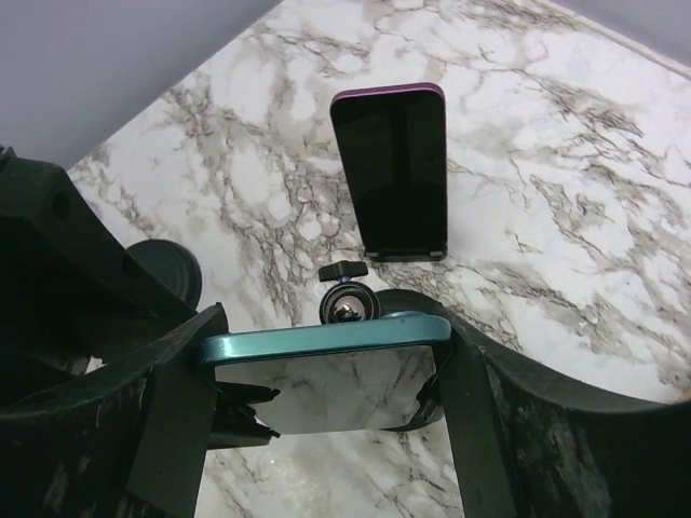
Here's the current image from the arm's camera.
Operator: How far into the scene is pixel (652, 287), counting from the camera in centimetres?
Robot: 32.2 cm
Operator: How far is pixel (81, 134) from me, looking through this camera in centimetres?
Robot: 54.7 cm
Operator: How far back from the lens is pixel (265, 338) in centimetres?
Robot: 10.7 cm
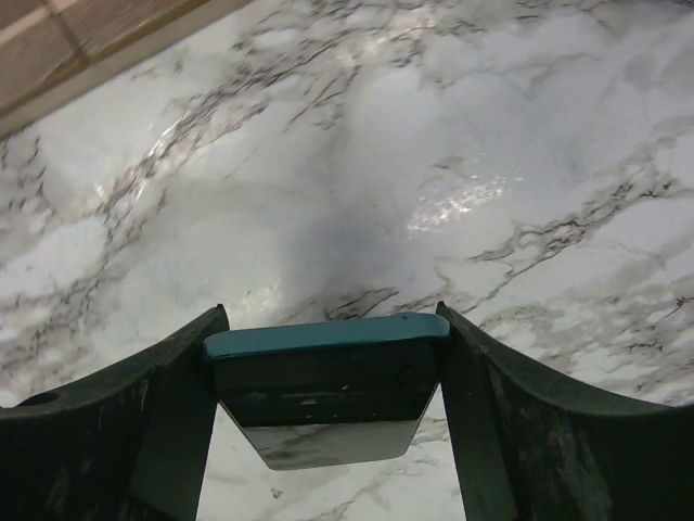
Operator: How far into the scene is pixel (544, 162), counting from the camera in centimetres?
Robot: 19.8 cm
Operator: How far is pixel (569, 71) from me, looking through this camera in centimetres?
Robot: 18.4 cm
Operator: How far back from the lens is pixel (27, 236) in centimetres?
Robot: 20.3 cm
